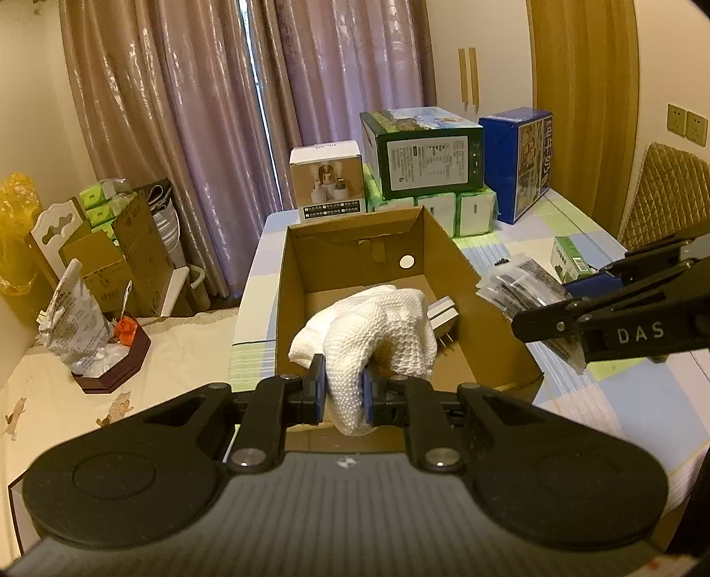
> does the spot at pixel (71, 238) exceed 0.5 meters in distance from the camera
yep
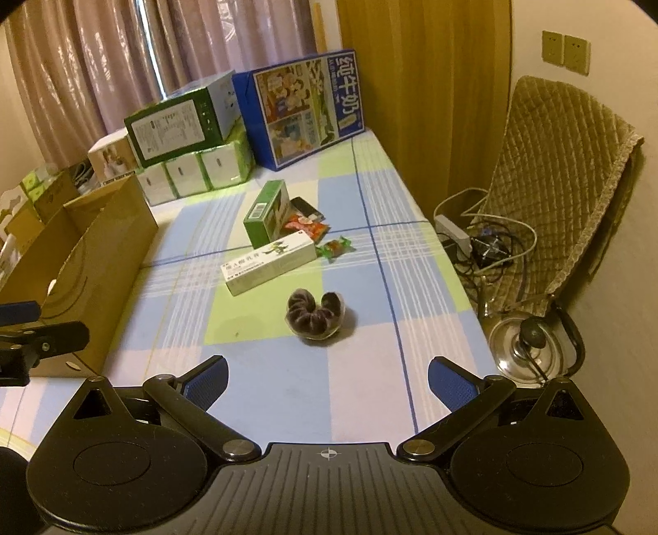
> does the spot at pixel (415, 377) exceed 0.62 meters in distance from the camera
nope
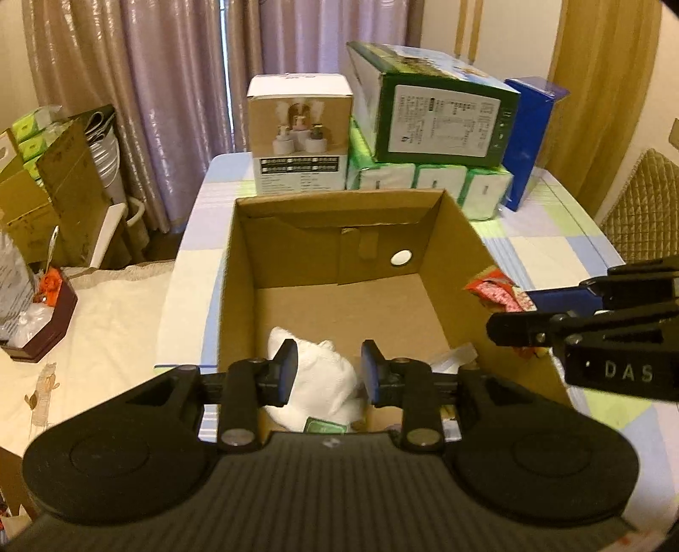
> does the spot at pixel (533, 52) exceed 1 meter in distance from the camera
nope
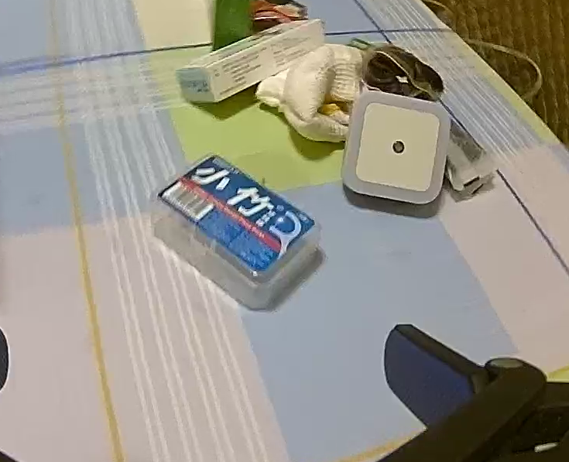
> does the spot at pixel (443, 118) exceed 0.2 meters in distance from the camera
yep
